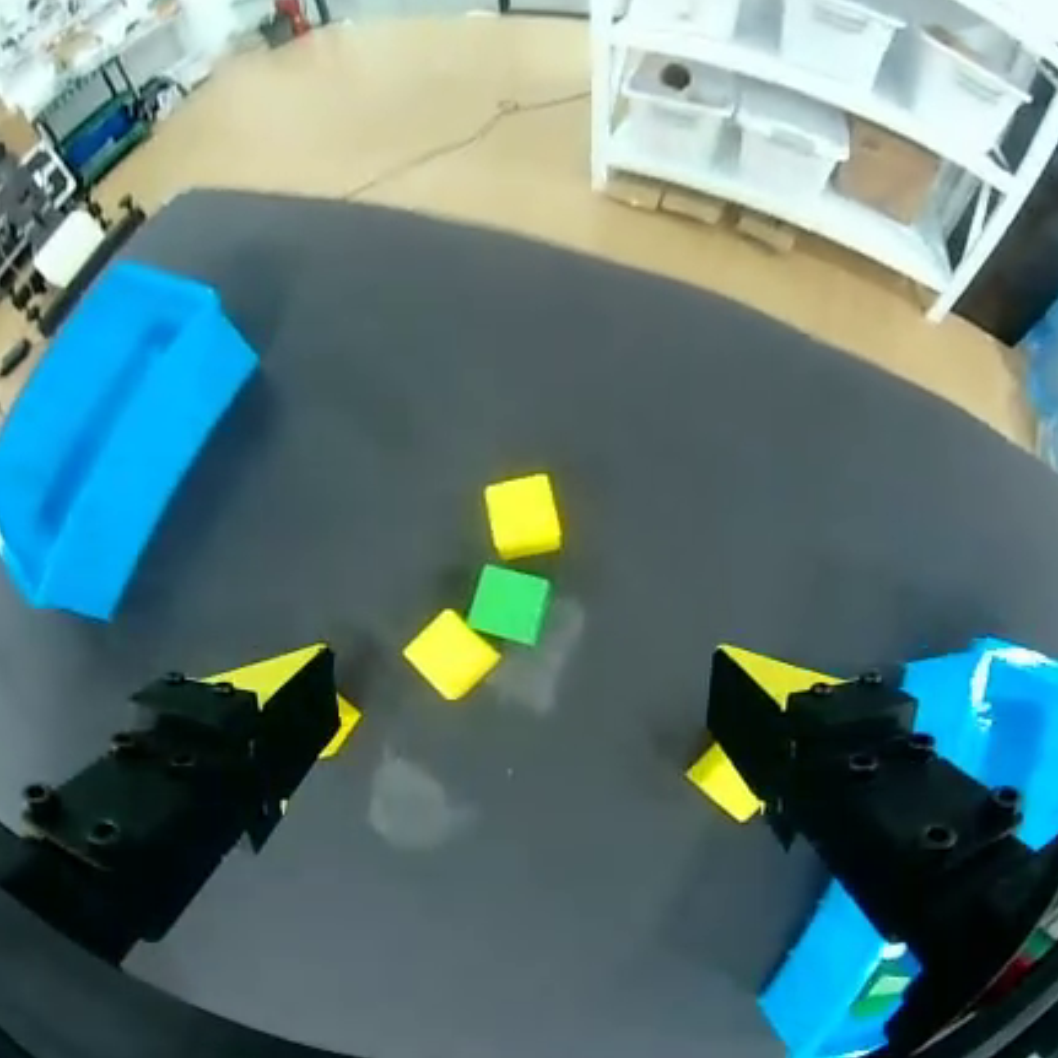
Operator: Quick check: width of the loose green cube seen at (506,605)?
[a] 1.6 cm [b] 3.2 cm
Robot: b
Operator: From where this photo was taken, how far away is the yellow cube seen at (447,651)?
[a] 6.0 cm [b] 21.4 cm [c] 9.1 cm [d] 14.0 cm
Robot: b
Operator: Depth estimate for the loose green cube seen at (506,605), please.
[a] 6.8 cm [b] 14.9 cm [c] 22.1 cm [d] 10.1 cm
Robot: c
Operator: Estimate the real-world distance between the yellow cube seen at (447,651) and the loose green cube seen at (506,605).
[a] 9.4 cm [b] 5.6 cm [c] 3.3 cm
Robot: c
